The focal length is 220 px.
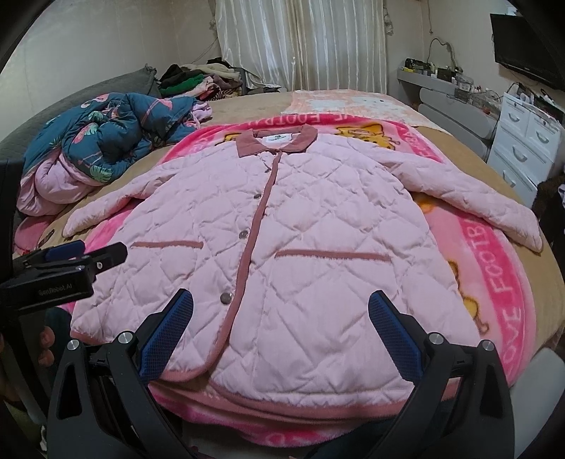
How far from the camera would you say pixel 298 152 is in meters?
0.502

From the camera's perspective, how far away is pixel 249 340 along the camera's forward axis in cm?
19.0

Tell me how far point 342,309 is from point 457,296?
5.67 inches

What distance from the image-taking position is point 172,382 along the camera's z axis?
0.173 metres

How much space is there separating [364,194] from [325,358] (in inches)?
10.76

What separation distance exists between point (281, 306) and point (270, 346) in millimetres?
43

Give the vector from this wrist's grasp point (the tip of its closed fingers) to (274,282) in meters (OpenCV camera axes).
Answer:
(-0.008, 0.019, 0.102)

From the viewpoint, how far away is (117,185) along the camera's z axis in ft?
2.119

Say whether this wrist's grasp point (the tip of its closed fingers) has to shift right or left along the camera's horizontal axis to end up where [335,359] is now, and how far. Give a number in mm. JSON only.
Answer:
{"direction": "right", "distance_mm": 46}

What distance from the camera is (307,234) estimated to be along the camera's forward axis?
28.3cm

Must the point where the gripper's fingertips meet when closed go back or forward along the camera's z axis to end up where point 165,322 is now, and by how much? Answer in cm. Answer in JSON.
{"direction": "back", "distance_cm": 4.9}

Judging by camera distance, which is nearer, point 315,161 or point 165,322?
point 165,322

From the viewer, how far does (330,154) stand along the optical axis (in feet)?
1.526

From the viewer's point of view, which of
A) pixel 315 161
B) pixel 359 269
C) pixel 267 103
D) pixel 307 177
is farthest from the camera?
pixel 267 103

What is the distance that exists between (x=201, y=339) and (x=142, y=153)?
37.30 inches

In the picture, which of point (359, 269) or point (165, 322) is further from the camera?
point (359, 269)

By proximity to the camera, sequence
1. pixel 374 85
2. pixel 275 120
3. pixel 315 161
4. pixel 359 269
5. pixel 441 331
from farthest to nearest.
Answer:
pixel 374 85 > pixel 275 120 > pixel 315 161 > pixel 359 269 > pixel 441 331

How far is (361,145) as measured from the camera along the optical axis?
0.482 m

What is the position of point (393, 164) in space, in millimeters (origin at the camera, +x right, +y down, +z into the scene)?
(225, -135, 378)

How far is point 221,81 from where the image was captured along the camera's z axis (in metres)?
1.884

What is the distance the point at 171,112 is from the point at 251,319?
3.273ft

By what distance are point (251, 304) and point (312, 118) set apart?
69.9cm

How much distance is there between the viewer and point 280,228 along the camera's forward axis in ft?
0.979

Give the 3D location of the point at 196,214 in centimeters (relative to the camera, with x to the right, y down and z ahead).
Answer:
(-14.2, -2.9, 34.6)

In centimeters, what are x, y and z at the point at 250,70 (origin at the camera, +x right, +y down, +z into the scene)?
(-39.0, -209.9, 222.0)

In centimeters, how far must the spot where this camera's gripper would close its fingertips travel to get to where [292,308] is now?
8.2

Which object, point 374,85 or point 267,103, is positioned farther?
point 374,85
